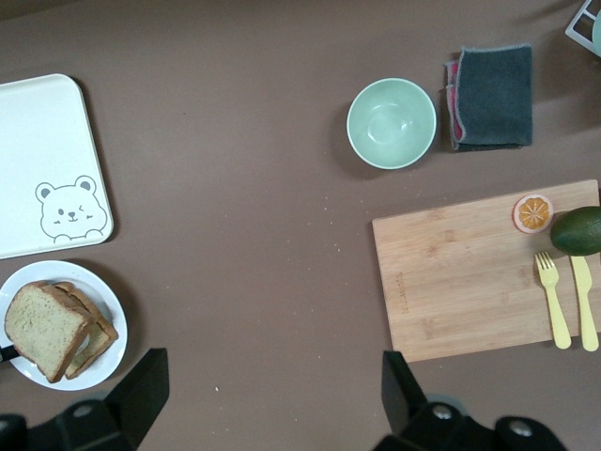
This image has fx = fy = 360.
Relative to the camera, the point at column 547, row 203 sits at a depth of 52.8 cm.
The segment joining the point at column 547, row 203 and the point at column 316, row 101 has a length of 37.2 cm.
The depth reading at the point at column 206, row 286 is 59.9 cm.
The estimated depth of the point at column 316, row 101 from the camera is 54.3 cm.
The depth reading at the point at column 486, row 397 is 59.5 cm.
